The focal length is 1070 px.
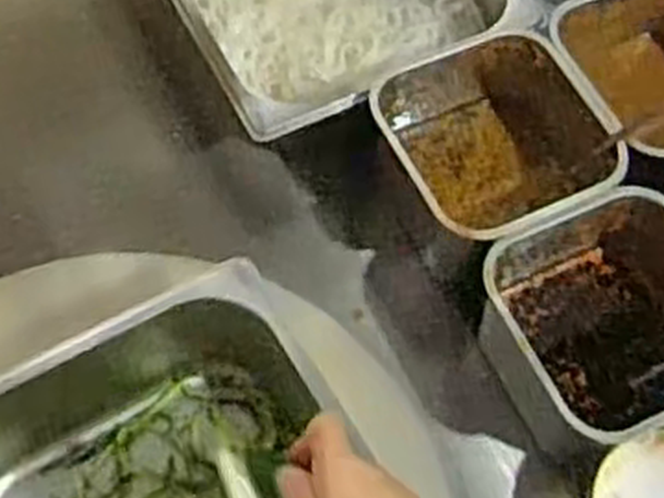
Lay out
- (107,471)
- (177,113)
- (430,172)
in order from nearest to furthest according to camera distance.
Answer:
1. (107,471)
2. (430,172)
3. (177,113)

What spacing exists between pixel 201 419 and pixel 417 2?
0.405m

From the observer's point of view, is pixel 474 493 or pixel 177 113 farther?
pixel 177 113

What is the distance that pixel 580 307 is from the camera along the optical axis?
797 mm

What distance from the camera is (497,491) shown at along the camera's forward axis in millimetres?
767

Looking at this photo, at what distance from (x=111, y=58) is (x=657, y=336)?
0.516 metres

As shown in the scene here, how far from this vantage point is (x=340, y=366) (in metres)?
0.793

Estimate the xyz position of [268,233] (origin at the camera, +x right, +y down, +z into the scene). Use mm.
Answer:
(-53, -13, 892)

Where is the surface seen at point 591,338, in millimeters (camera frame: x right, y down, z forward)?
(192, 66, 790)

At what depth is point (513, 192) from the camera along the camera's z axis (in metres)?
0.852

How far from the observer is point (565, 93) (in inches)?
32.02

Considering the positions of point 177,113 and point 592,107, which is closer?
point 592,107

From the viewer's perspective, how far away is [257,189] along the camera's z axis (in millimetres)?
895

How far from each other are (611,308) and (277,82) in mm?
324

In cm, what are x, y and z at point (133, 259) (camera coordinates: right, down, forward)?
(-15.1, 0.7, 82.0)

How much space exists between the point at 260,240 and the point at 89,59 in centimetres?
22.1

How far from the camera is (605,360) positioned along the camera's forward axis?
30.99 inches

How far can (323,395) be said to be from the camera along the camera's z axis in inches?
27.04

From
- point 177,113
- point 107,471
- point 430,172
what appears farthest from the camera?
point 177,113

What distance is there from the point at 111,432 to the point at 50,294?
0.122 m

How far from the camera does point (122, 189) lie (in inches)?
37.64

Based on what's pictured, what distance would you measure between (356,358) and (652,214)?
0.242m
